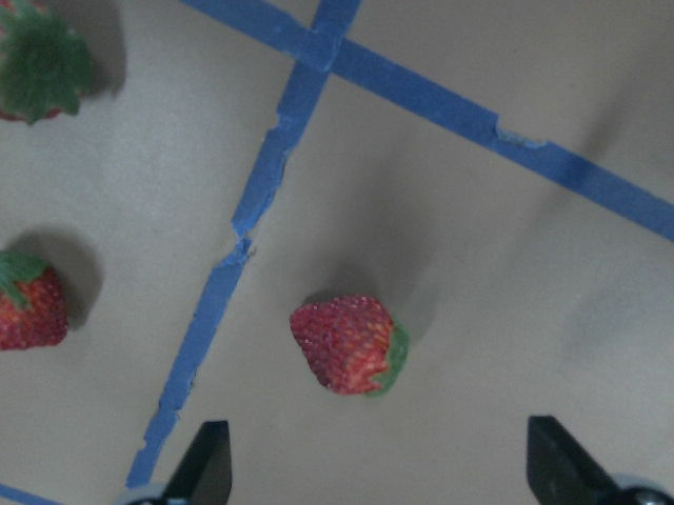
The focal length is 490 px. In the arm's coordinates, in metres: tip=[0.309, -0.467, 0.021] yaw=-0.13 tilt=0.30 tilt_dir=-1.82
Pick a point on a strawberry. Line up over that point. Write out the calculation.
Strawberry: pixel (354, 346)
Going straight down, the gripper lands at: (373, 381)
Offset right in the image ≈ -0.006 m
Offset up in the image ≈ 0.033 m
Image right, in the arm's axes = (cos(yaw), sin(yaw)) = (cos(-0.13), sin(-0.13)) = (0.992, -0.130)
Image up, in the arm's axes = (-sin(yaw), cos(yaw)) = (0.130, 0.992)
Move = offset right × image right + offset up × image up = -0.006 × (0.992, -0.130) + 0.033 × (0.130, 0.992) = (-0.002, 0.034) m
Target = tip + move = (0.309, -0.467) + (-0.002, 0.034) = (0.307, -0.433) m
Distance to move = √((-0.002)² + 0.034²) = 0.034 m
Already lined up (within 0.02 m)? 0.034 ≥ 0.02, so no
